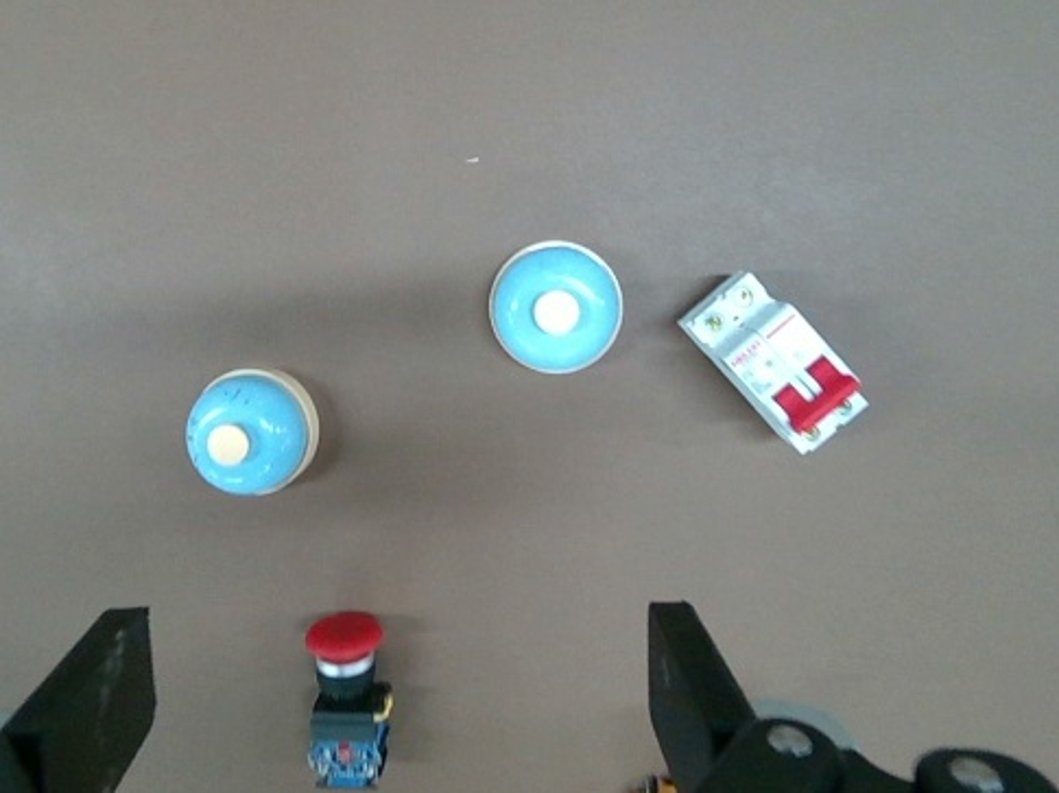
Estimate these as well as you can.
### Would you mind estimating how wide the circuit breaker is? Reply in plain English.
The true width of the circuit breaker is 0.038 meters.

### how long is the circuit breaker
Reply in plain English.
A ruler laid along the circuit breaker would read about 0.079 meters.

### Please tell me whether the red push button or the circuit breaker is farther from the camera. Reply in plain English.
Of the red push button and the circuit breaker, the more distant from the viewpoint is the red push button.

